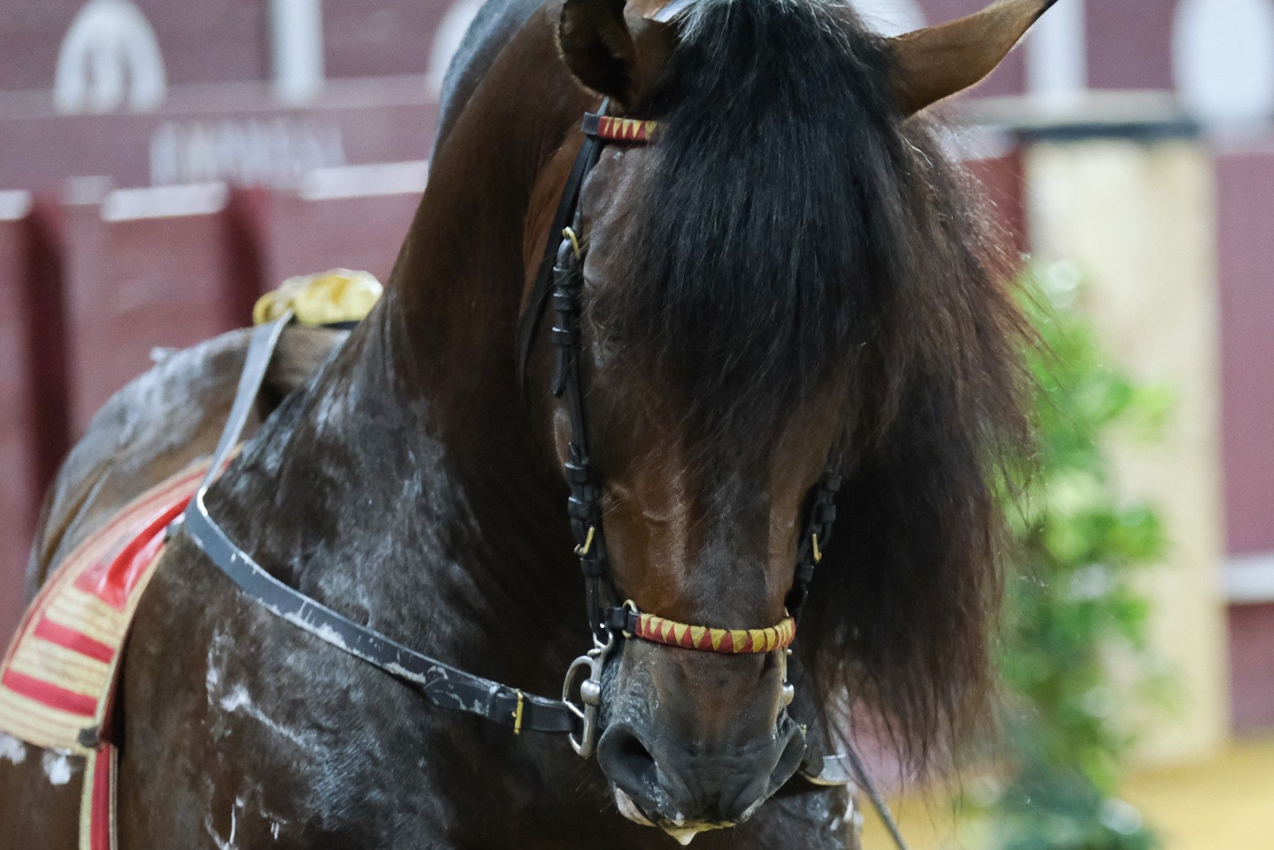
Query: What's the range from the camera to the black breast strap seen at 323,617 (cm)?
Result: 203.5cm.
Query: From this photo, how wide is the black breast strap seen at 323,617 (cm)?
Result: 2.9cm.
